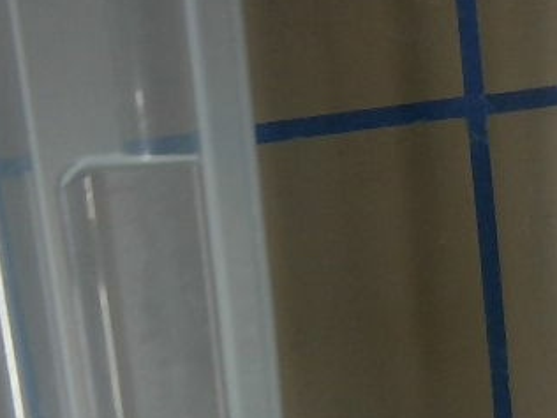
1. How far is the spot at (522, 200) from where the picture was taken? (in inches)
The depth is 16 inches.
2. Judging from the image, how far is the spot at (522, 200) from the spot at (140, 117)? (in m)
About 0.19 metres, straight-line.
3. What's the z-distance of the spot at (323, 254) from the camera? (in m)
The depth is 0.42 metres.
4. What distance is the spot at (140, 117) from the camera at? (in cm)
Looks like 41 centimetres.
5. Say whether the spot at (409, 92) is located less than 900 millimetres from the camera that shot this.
Yes.
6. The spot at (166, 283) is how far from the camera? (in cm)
Looks like 42 centimetres.
